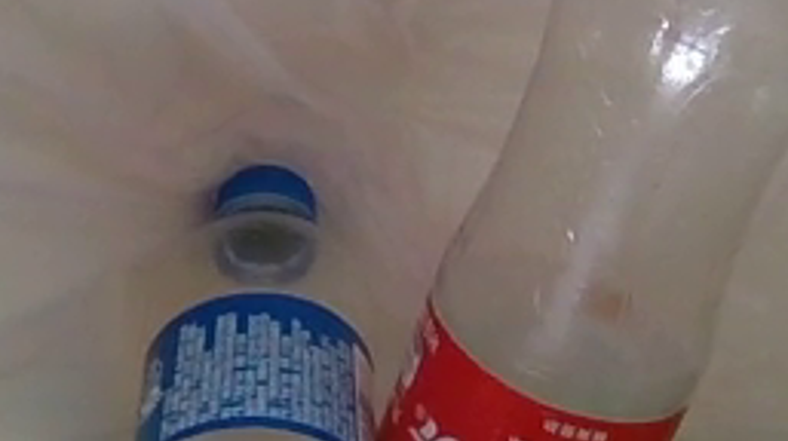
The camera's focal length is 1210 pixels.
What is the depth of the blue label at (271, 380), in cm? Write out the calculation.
Actual size ≈ 5.1 cm
Edges: (144, 378), (368, 383)
Size in pixels = √((368 − 144)² + (383 − 378)²) = 224 px
Distance from the camera = focal length × actual size ÷ size in pixels = 1210 × 5.1 ÷ 224 = 27.5 cm
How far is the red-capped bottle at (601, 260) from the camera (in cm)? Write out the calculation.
Actual size ≈ 5.5 cm
Edges: (469, 212), (720, 303)
Size in pixels = √((720 − 469)² + (303 − 212)²) = 267 px
Distance from the camera = focal length × actual size ÷ size in pixels = 1210 × 5.5 ÷ 267 = 24.9 cm
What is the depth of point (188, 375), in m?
0.264
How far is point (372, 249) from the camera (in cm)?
33.2
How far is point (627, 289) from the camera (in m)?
0.245
